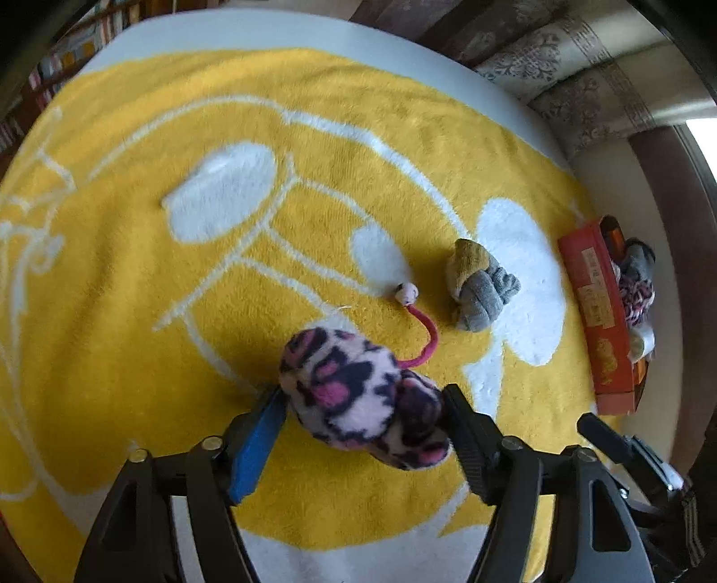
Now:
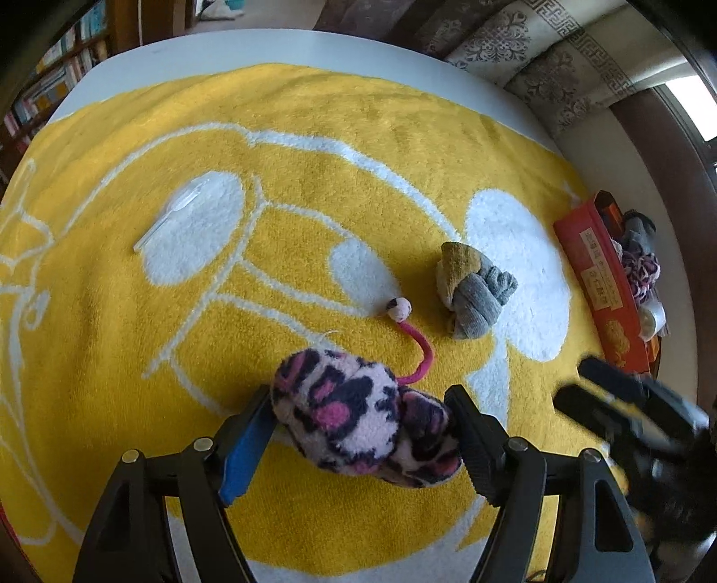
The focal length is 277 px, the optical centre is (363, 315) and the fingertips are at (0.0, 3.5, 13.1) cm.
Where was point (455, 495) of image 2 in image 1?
[441, 481]
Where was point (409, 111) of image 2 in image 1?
[435, 114]
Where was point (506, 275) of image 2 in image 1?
[511, 277]
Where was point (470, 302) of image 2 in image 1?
[476, 296]
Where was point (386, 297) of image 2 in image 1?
[398, 281]
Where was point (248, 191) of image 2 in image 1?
[280, 165]
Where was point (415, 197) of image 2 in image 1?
[434, 195]
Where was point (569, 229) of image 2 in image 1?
[572, 246]
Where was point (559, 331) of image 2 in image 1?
[553, 338]
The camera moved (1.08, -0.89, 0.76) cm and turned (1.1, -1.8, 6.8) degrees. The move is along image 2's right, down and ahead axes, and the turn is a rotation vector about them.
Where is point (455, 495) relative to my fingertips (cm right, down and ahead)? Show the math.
In image 1: (441, 481)
Lens distortion: large, but it has little effect on this depth
Corrected for the turn = (441, 481) rotated by (-1.1, 1.8, -6.8) degrees = (471, 479)
Disparity in x = 471 - 455 = 16 px
Pixels from centre = 471 - 363 = 108 px
Depth = (focal length * move right - pixels from centre * move ahead) / disparity = (277 * 1.08 - 108 * 0.76) / 16 = (299.16 - 82.08) / 16 = 217.08 / 16 = 13.6 cm
Right of the camera: about 5.6 cm
Down from the camera: about 10.9 cm
From the fingertips = (right, down, depth) - fingertips = (5.6, 10.9, 13.6) - (0.0, 3.5, 13.1) = (5.6, 7.4, 0.5) cm
Between the fingers? no
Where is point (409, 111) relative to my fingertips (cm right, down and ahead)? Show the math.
In image 1: (435, 114)
Lens distortion: too large to triangulate
Estimated depth: about 20.5 cm
Right of the camera: about 4.3 cm
Down from the camera: about -19.2 cm
From the fingertips = (right, down, depth) - fingertips = (4.3, -19.2, 20.5) - (0.0, 3.5, 13.1) = (4.3, -22.7, 7.4) cm
Between the fingers? no
